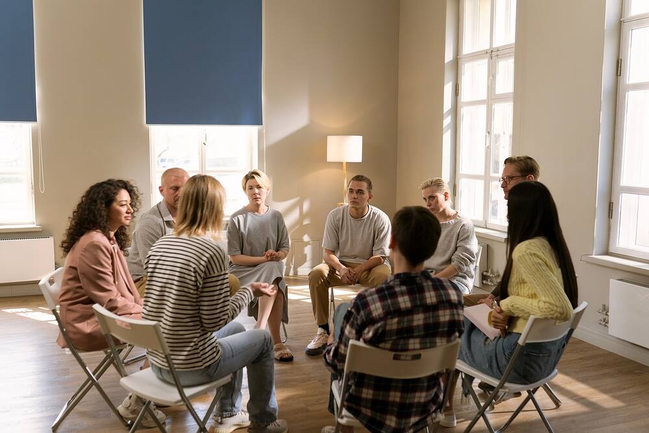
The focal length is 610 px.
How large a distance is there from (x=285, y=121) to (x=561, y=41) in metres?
3.24

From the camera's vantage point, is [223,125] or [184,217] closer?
[184,217]

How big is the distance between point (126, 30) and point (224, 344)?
15.5 feet

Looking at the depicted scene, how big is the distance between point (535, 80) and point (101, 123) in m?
4.39

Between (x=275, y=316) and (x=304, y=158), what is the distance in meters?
3.08

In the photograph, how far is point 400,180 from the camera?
7.67 meters

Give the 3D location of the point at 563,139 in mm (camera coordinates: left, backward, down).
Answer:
(-2002, -5078, -641)

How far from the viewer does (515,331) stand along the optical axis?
2.90 m

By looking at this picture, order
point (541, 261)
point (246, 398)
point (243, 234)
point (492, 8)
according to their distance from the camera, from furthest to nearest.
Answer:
1. point (492, 8)
2. point (243, 234)
3. point (246, 398)
4. point (541, 261)

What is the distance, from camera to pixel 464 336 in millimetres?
3145

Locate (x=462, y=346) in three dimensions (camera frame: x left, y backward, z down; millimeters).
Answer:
(-711, -3127, 669)

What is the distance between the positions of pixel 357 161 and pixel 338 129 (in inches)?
24.3

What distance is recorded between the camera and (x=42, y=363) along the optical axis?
4.39m

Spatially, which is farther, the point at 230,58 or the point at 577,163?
the point at 230,58

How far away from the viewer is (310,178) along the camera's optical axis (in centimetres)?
735

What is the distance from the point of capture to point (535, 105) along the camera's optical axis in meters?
5.38

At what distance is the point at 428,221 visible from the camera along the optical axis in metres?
2.36

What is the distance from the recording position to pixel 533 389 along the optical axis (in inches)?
120

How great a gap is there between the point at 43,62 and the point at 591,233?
5475 mm

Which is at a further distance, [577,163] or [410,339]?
[577,163]

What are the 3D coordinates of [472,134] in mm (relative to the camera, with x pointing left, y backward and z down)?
(-1604, -6562, -885)

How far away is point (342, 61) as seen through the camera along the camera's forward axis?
737cm

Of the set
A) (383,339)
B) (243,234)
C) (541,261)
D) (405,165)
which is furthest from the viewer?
(405,165)
